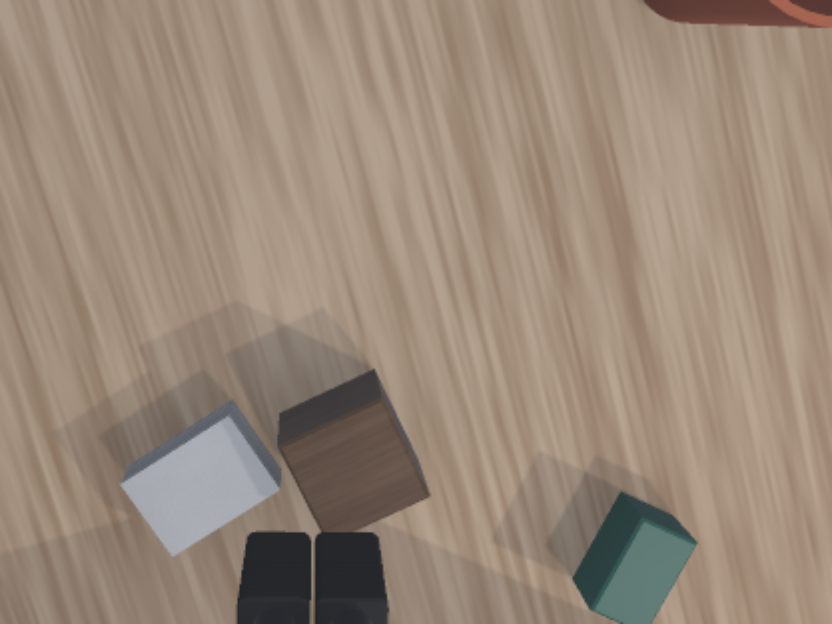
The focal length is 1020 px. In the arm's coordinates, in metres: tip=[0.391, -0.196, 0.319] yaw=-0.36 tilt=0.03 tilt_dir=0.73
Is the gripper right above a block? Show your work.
Block: pixel (350, 455)
Where the gripper would land: (306, 320)
Offset right in the picture ≈ 0.016 m
Offset up in the picture ≈ -0.041 m
Picture right, in the arm's axes = (cos(yaw), sin(yaw)) = (cos(-0.36), sin(-0.36)) = (0.936, -0.352)
Picture up, in the arm's axes = (-sin(yaw), cos(yaw)) = (0.352, 0.936)
Move = offset right · picture right + offset up · picture up = 0.016 · (0.936, -0.352) + (-0.041) · (0.352, 0.936) = (0.001, -0.044) m
New position = tip + move = (0.391, -0.196) + (0.001, -0.044) = (0.392, -0.240) m
Length of the move = √(0.001² + (-0.044)²) = 0.044 m
Lined up (within 0.02 m)? 0.044 ≥ 0.02, so no
